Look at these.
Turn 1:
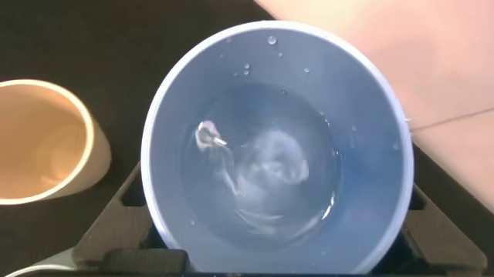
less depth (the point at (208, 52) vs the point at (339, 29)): The point at (208, 52).
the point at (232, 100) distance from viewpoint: 111 millimeters.
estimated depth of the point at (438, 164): 357 millimeters.
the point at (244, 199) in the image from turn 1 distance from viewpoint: 121 millimeters.
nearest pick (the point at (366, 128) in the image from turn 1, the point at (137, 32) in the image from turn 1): The point at (366, 128) in the image from turn 1.
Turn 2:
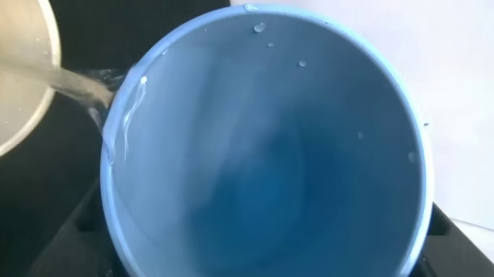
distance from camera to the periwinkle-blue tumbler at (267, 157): 121 millimeters.
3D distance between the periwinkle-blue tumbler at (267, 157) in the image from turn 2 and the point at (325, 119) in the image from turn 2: 27 millimeters.
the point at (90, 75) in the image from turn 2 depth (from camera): 219 millimeters.
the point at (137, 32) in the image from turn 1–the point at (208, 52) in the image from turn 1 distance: 269 millimeters.
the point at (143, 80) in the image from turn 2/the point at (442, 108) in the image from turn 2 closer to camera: The point at (143, 80) in the image from turn 2.
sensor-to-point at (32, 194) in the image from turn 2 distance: 199 millimeters.
